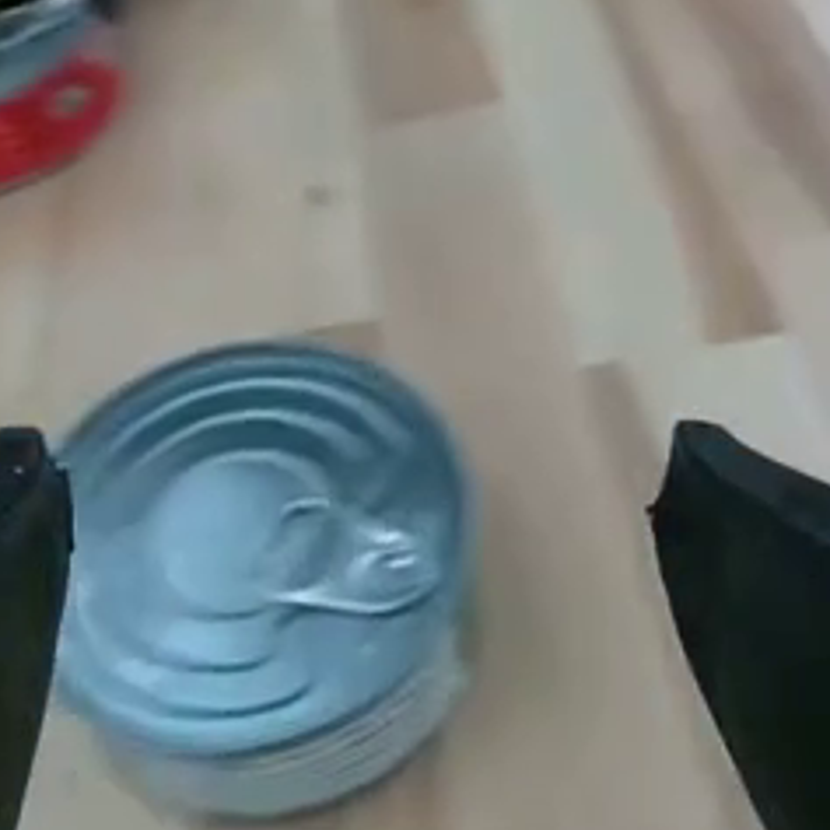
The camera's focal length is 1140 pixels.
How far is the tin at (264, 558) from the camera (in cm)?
20.8
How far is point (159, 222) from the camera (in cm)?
32.3
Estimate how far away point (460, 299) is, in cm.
27.6
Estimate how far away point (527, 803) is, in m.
0.193
